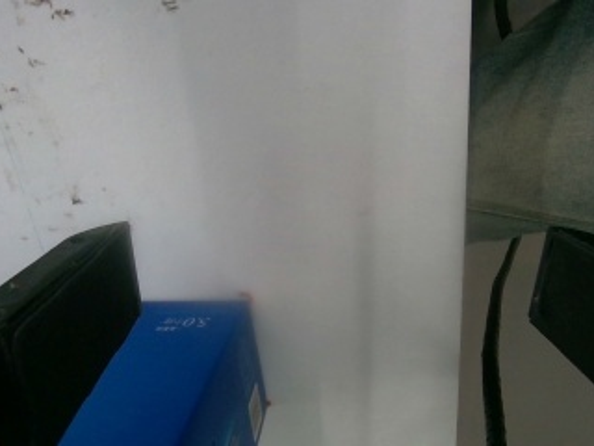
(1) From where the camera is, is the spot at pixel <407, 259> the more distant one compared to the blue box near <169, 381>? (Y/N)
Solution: Y
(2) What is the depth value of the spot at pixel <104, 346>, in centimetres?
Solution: 8.1 centimetres
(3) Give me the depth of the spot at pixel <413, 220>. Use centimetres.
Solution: 24.5 centimetres
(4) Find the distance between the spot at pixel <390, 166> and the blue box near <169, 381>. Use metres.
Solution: 0.170 metres
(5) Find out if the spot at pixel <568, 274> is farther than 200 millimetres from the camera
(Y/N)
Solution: N
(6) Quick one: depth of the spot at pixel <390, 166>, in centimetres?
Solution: 23.6 centimetres
